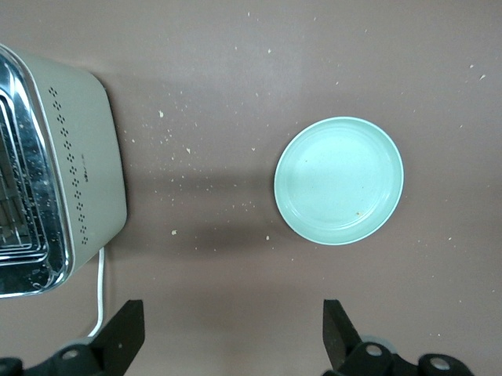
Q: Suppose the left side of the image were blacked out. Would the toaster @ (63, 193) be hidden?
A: yes
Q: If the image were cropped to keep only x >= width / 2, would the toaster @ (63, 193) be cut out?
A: yes
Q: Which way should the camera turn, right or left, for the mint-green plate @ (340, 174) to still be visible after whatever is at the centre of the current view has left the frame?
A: right
